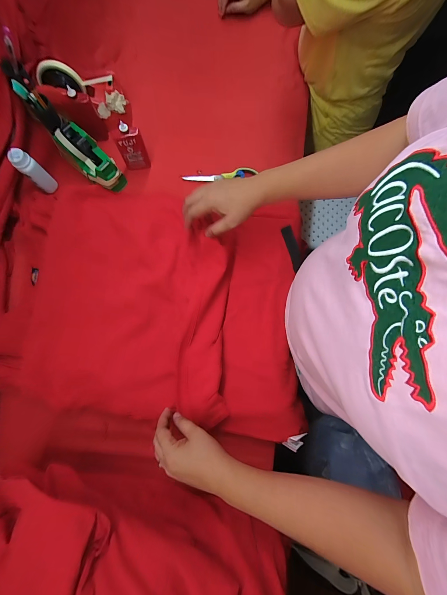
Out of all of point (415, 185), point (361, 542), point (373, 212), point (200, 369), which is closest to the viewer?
point (415, 185)

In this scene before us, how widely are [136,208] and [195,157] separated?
0.293 meters

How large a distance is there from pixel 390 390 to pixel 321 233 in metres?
0.418

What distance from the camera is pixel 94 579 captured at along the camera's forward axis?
0.306 m

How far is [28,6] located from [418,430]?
1.163m

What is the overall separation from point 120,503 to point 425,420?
43.9 centimetres

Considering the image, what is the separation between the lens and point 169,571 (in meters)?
0.324

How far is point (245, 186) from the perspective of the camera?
1.343 ft

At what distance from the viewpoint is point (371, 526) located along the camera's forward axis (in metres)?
0.264

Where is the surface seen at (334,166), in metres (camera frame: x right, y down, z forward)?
(0.175, -0.207, 0.373)

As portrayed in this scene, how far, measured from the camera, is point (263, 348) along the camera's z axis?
516 millimetres

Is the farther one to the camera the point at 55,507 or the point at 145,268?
the point at 145,268

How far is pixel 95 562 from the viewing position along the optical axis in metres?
0.315

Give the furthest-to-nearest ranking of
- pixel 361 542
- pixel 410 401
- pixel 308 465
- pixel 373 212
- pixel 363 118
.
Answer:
pixel 308 465 → pixel 363 118 → pixel 361 542 → pixel 373 212 → pixel 410 401

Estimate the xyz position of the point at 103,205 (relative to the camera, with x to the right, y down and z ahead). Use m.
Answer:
(-0.265, -0.203, 0.525)

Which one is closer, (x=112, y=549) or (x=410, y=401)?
(x=410, y=401)

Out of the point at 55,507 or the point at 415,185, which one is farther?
the point at 55,507

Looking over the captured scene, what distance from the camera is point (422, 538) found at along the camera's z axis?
0.214 m

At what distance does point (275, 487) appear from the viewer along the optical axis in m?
0.321

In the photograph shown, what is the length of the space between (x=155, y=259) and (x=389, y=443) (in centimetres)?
46.5

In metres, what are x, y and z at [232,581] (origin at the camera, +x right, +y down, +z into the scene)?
(0.013, 0.402, 0.335)

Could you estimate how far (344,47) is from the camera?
50.6 centimetres

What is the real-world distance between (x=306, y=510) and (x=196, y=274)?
1.353 ft
